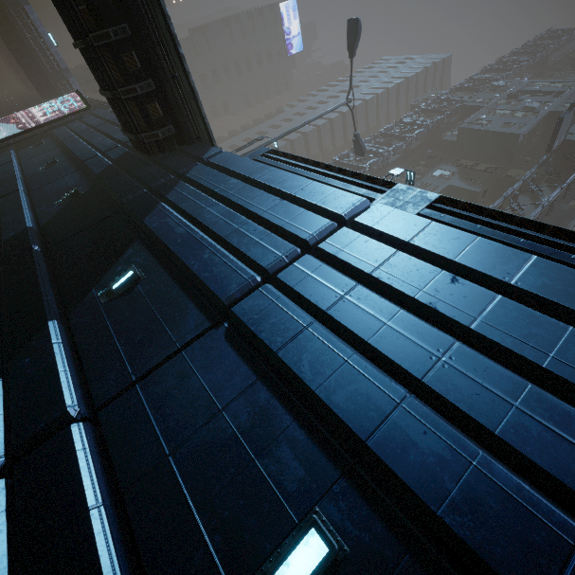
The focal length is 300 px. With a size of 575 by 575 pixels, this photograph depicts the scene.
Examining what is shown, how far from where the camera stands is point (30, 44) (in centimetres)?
2998

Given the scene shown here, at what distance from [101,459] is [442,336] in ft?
14.7

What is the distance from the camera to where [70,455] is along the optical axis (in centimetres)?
361

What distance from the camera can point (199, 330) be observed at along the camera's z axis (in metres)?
4.84

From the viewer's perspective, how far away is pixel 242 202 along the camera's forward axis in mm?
7057

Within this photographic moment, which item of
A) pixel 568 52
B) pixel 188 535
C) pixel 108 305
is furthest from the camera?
pixel 568 52

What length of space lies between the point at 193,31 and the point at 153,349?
84.1 meters

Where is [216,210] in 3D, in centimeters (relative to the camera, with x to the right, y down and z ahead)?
(-166, -179, 704)

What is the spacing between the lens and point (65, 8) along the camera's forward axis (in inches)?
327

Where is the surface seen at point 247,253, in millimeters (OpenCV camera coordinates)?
(-740, -639, 5624)

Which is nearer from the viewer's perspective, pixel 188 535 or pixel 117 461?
pixel 188 535

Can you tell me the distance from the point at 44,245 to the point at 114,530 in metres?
8.43

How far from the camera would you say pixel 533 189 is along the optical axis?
23.5 meters

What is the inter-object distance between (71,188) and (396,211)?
37.9 ft

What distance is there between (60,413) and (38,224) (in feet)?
28.4

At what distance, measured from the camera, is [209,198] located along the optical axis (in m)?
7.56

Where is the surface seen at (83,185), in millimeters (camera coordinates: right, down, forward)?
(-7418, -3735, 10983)

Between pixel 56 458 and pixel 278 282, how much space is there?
3609mm

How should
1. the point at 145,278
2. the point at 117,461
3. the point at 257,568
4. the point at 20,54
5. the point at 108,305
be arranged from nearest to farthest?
1. the point at 257,568
2. the point at 117,461
3. the point at 108,305
4. the point at 145,278
5. the point at 20,54

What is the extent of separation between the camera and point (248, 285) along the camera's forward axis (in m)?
5.06

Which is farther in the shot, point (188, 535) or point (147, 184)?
point (147, 184)

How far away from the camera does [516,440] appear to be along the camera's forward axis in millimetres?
2784

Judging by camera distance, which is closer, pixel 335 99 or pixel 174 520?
pixel 174 520
